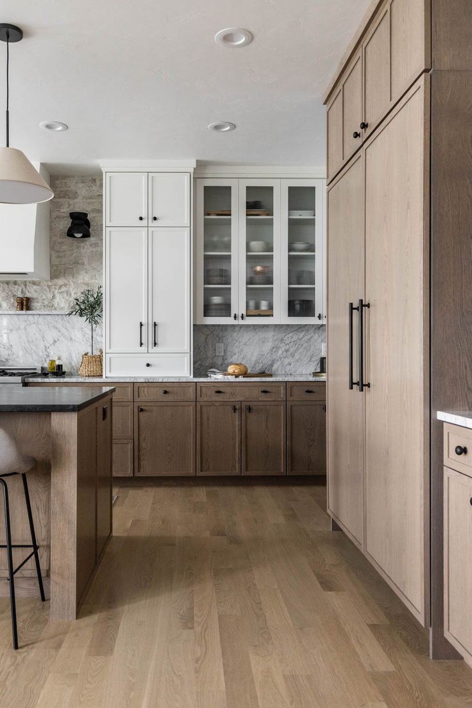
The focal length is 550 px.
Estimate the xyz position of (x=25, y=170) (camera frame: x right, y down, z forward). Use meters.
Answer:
(-0.98, -0.85, 2.57)

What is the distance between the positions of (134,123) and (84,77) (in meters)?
0.70

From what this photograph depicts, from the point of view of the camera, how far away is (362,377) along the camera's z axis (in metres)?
2.65

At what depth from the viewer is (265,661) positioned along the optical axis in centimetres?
198

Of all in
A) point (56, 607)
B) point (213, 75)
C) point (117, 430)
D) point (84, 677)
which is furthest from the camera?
point (117, 430)

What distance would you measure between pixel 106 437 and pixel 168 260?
2071mm

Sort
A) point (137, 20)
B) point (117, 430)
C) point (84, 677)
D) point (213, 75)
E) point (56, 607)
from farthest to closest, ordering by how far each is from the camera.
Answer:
1. point (117, 430)
2. point (213, 75)
3. point (137, 20)
4. point (56, 607)
5. point (84, 677)

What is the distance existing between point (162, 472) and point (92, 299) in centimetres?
173

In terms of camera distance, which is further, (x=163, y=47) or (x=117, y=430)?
(x=117, y=430)

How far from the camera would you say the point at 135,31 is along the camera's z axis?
2787 millimetres

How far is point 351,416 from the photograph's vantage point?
2.88 metres

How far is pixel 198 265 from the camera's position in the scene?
4.85 m

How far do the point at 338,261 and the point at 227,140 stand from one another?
1752mm

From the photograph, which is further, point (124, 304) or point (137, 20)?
point (124, 304)

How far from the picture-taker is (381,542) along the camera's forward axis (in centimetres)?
239

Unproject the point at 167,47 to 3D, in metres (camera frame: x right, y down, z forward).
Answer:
(-0.36, -1.63, 2.94)

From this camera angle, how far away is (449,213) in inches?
77.5

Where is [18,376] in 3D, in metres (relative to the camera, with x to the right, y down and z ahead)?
(-1.74, 0.18, 4.43)

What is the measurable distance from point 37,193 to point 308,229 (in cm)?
263

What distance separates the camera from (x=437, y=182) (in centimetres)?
197

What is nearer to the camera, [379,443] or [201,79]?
[379,443]

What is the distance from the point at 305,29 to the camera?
278cm

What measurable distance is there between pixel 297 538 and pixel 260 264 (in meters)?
2.49
